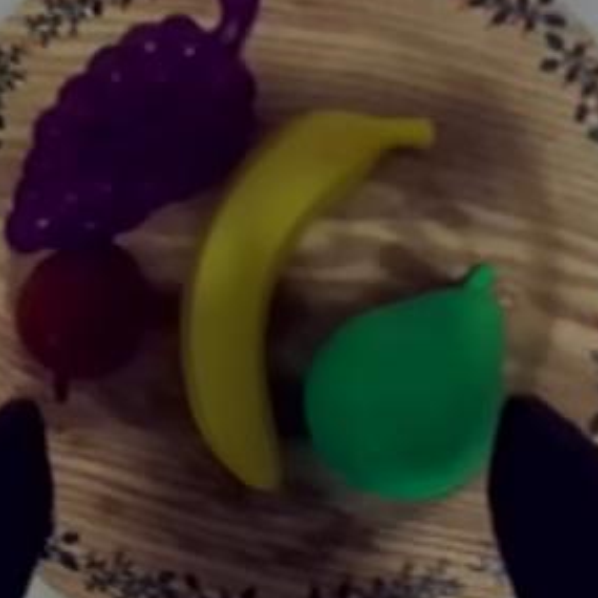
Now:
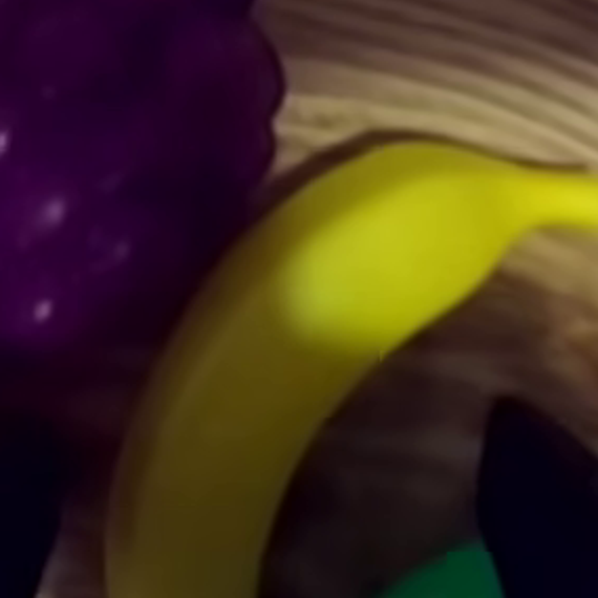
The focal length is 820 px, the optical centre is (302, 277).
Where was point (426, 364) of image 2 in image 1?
[346, 228]
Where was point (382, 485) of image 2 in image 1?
[332, 301]
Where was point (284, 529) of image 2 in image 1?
[279, 332]
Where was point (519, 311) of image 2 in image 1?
[392, 195]
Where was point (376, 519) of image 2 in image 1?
[331, 321]
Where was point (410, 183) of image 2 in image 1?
[318, 122]
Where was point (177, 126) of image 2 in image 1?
[207, 99]
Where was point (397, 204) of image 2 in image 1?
[312, 131]
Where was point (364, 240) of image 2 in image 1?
[297, 147]
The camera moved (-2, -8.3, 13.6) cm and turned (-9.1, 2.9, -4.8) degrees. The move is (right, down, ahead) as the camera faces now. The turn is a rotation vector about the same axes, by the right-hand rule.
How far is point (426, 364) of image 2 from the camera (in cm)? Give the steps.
Same point in image 1: (346, 228)
Lens distortion: small
Without the rotation = (346, 228) rotated by (9.1, -2.9, 4.8) degrees = (314, 97)
Parallax in y = 97 - 364 = -267 px
Pixels from centre = 97 - 277 = -180 px
Depth = (focal length * move down - pixels from centre * move ahead) / parallax = (820 * (-8.3) - (-180) * 13.6) / (-267) = (-6806 - (-2448)) / (-267) = -4358 / (-267) = 16.3 cm
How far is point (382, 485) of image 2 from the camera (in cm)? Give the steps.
Same point in image 1: (332, 301)
Lens distortion: too large to triangulate
Depth: about 16.6 cm
